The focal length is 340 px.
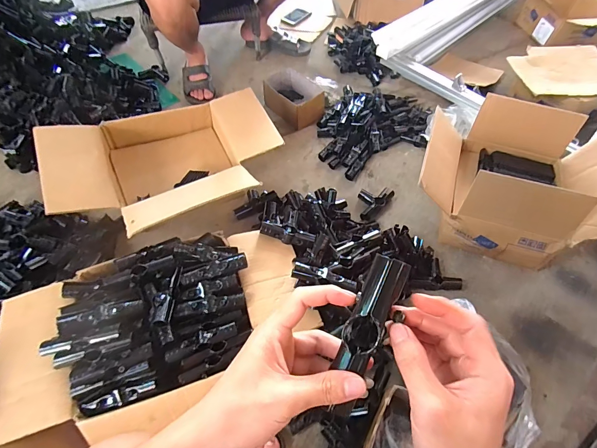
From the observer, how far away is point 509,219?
2.627 ft

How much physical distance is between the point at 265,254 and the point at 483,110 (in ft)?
2.45

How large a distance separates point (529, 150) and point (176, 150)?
1068 millimetres

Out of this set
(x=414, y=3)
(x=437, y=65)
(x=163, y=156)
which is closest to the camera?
(x=163, y=156)

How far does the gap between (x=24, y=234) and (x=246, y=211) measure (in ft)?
1.67

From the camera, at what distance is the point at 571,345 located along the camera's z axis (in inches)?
30.84

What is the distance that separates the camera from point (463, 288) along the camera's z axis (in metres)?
0.85

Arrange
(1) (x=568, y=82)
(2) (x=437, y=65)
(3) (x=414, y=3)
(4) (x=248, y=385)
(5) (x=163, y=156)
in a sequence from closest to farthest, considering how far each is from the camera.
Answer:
(4) (x=248, y=385), (5) (x=163, y=156), (1) (x=568, y=82), (2) (x=437, y=65), (3) (x=414, y=3)

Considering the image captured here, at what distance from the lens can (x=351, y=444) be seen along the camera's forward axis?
636 millimetres

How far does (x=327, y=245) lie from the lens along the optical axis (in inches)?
28.73

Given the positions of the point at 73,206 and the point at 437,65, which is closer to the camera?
the point at 73,206

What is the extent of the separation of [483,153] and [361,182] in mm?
388

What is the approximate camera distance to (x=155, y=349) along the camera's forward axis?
61.7 cm

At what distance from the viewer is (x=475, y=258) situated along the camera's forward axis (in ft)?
2.99

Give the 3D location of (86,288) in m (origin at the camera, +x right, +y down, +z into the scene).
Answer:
(-0.415, 0.126, 0.691)

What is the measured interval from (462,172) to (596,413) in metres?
0.65

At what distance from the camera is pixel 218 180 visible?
84.8 cm

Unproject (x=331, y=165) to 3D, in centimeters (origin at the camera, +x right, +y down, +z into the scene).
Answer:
(11.1, -19.0, 108.5)

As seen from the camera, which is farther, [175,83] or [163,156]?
[175,83]

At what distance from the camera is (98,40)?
138.7 centimetres

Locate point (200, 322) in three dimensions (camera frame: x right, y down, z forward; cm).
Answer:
(-18.4, 18.7, 65.4)

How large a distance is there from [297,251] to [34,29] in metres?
1.28

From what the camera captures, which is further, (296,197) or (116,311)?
(296,197)
